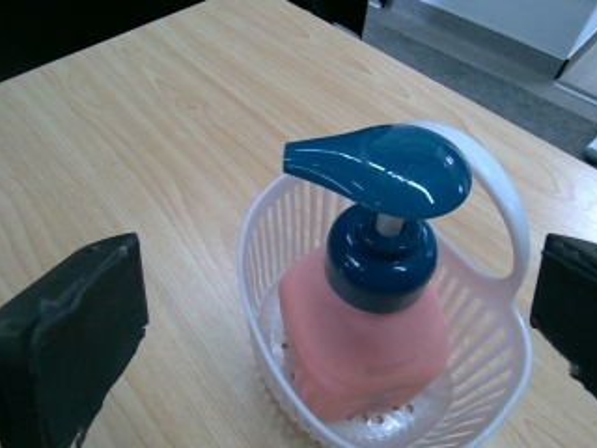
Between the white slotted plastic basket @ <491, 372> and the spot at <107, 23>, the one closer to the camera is the white slotted plastic basket @ <491, 372>.
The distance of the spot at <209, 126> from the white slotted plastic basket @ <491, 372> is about 29.5 cm.
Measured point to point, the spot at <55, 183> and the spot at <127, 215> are 7.5 cm apart.
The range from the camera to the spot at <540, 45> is 137.0 cm.
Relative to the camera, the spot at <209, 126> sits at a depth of 36.6 cm.
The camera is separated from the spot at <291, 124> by 36.7 cm.
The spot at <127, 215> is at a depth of 30.7 cm.
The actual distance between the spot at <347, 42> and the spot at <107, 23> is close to 88.2 cm.
